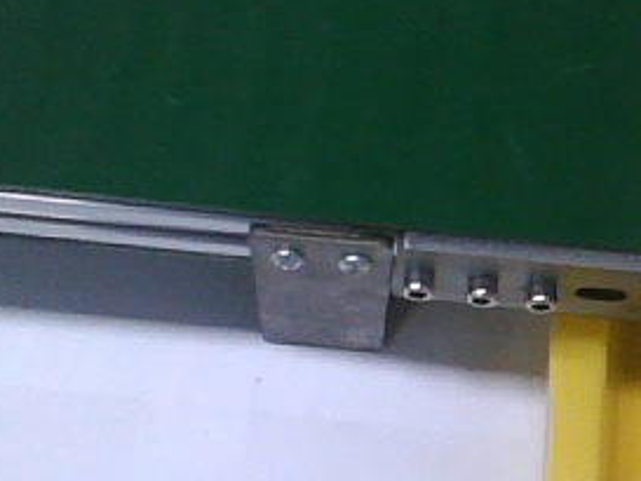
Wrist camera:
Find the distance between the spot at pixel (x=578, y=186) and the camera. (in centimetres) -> The spot at pixel (x=578, y=186) sits about 26.5 centimetres away.
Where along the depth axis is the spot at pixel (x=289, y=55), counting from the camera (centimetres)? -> The spot at pixel (x=289, y=55) sits about 27.9 centimetres away.
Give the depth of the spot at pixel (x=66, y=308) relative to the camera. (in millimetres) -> Looks like 326 millimetres.
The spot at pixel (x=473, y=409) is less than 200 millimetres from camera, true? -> no
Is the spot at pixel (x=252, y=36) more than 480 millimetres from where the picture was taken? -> no
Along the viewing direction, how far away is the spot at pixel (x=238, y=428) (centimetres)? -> About 31.2 centimetres.
